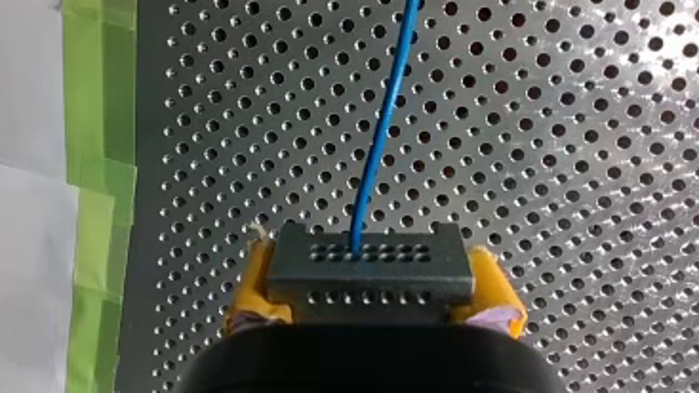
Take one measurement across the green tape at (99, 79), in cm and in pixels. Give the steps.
Actual span ≈ 4.9 cm
Opposite edges: (67, 164), (134, 164)
Span in pixels = 134 − 67 = 67 px
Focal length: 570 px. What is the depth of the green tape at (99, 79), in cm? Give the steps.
Depth = focal length × actual span / span in pixels = 570 × 4.9 / 67 = 41.7 cm
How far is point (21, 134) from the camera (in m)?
0.404
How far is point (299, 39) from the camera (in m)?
0.359
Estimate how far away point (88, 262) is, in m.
0.432
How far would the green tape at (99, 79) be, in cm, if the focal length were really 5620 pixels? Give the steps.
Depth = focal length × actual span / span in pixels = 5620 × 4.9 / 67 = 411.0 cm
